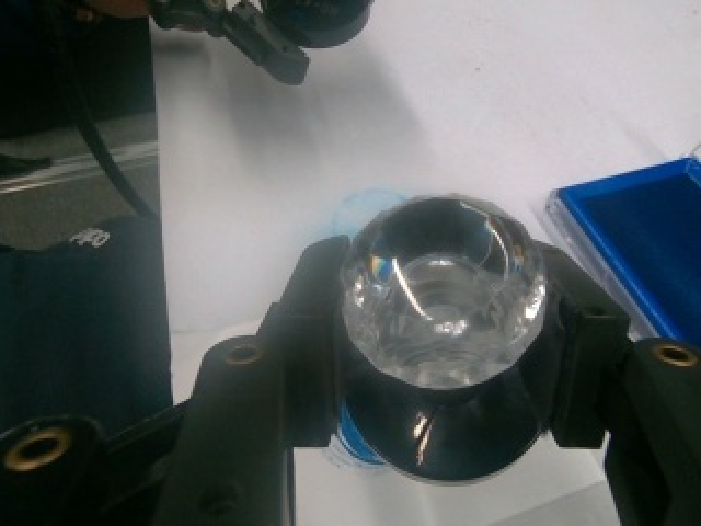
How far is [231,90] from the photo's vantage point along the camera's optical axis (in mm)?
312

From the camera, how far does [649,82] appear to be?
0.30 m

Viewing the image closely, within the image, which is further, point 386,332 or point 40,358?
point 40,358

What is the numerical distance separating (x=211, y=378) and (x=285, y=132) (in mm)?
239

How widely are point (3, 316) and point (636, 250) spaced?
0.31m

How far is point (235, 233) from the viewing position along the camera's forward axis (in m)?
0.24

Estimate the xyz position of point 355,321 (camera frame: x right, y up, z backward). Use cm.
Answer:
(0.1, -1.0, -8.3)

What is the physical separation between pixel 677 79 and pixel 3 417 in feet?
1.41

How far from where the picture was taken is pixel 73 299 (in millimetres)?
259

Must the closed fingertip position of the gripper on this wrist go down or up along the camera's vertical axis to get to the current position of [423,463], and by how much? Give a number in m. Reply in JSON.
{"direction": "down", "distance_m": 0.030}

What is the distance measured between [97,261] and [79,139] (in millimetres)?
1195

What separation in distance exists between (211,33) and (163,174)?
80 mm

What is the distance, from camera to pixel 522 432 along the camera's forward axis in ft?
0.27

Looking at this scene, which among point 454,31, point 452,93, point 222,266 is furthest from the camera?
point 454,31

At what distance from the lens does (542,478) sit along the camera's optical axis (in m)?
0.17

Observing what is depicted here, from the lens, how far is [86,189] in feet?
3.89

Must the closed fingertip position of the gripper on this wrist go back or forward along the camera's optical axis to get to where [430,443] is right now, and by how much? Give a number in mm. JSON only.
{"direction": "back", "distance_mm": 27}

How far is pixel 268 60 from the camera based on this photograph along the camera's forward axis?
230 mm

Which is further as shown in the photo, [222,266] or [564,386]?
[222,266]

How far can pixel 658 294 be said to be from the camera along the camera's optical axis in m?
0.19

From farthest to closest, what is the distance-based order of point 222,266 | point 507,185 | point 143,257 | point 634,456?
point 143,257
point 507,185
point 222,266
point 634,456

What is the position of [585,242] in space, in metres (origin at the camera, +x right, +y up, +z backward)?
(0.111, 0.010, -0.215)

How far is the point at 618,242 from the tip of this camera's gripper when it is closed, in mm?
147

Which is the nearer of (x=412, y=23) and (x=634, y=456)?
(x=634, y=456)

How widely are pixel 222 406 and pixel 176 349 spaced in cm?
15.6

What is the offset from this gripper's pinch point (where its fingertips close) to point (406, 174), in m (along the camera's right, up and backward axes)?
(0.013, 0.055, -0.151)

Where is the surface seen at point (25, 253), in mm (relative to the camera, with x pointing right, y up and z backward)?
(-188, 6, -292)
